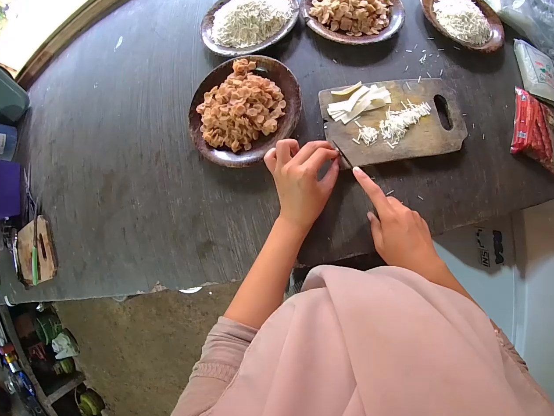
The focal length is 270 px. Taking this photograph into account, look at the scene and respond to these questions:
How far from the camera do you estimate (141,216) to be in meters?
0.471

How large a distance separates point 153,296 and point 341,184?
1.564m

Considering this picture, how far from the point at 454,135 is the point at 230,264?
428 mm

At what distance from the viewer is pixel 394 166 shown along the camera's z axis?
1.283 feet

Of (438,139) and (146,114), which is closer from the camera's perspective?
(438,139)

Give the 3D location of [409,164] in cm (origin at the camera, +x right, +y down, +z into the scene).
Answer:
(20.9, -7.2, 38.8)

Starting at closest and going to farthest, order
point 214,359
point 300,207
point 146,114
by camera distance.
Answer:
point 214,359 < point 300,207 < point 146,114

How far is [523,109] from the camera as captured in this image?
0.327 meters

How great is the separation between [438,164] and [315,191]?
0.713ft

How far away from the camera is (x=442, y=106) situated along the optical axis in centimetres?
37.2

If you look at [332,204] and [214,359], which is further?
[332,204]

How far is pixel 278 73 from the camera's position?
1.308 feet

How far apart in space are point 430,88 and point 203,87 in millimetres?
381

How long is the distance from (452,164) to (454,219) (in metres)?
0.093

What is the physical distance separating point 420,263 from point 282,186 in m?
0.207

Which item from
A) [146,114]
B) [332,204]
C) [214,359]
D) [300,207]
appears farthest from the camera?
[146,114]

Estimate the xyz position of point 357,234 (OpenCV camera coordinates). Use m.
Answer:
(0.126, 0.040, 0.405)

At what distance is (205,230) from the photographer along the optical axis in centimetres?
44.8

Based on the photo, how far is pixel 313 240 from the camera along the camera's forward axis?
16.47 inches

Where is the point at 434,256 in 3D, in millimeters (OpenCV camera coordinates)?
(198, 61, 296)

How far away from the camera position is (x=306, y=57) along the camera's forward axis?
41.2 centimetres

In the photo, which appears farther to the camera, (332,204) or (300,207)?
(332,204)

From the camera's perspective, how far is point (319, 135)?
0.409 meters
